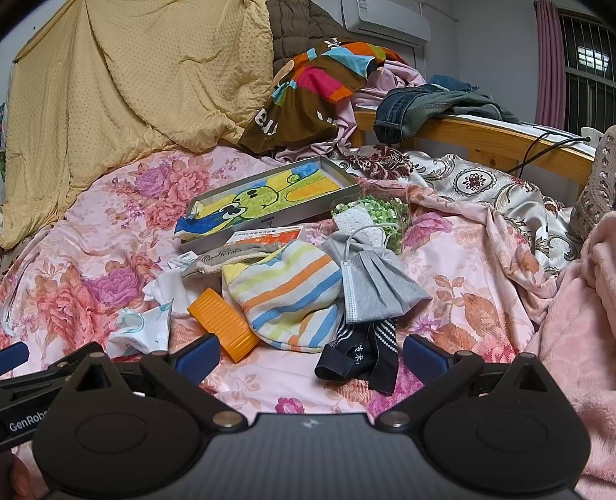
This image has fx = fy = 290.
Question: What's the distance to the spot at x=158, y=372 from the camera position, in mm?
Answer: 71 millimeters

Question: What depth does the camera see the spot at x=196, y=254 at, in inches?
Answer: 19.6 inches

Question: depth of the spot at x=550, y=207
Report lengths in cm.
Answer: 35.7 centimeters

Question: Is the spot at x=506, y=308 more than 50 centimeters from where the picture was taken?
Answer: no

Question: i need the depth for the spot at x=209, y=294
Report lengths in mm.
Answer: 323 millimeters

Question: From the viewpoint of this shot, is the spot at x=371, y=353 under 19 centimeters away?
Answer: no

